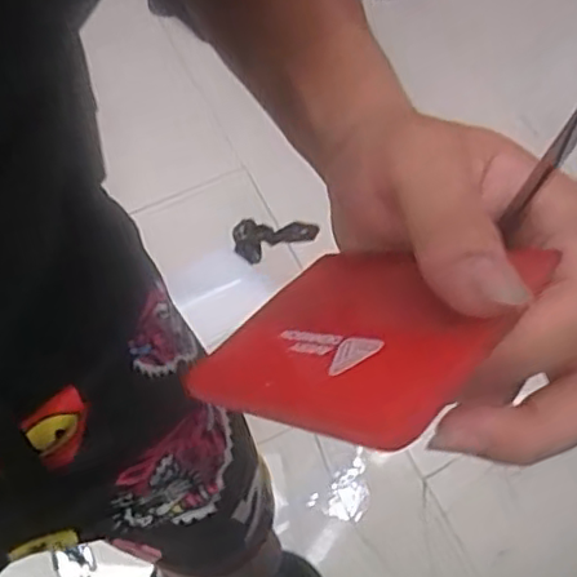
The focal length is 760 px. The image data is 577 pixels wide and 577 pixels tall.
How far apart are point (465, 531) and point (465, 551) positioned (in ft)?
0.104

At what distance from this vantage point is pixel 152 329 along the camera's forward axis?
20.06 inches

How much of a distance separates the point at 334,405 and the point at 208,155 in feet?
4.869

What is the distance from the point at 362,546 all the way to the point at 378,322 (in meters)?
1.086

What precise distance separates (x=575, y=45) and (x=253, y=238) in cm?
106.4

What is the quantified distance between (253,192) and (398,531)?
2.486 ft

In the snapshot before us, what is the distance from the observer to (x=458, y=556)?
3.879 ft

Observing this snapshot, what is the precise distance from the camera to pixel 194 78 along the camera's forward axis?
5.591 feet

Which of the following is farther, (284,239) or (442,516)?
(284,239)

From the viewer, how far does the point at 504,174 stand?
0.725 feet

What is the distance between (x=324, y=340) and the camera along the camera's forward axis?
221 mm

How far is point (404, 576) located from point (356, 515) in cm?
12.0

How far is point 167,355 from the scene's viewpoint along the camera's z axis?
0.520m

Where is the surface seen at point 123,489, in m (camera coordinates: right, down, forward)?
(-0.119, 0.145, 0.546)

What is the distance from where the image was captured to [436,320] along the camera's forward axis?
195mm

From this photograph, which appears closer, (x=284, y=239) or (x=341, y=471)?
(x=341, y=471)

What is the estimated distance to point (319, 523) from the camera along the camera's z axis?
1247 millimetres

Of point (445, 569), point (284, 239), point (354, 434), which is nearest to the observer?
point (354, 434)

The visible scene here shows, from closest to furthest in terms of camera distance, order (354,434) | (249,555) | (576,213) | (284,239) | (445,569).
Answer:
(354,434)
(576,213)
(249,555)
(445,569)
(284,239)

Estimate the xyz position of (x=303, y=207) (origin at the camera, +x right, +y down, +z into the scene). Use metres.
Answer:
(0.033, -0.171, 1.590)

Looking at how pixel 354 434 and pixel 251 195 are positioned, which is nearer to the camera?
pixel 354 434

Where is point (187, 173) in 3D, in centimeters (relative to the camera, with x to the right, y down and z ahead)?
(-21.3, -24.3, 161.0)

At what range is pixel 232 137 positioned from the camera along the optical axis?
165.3 cm
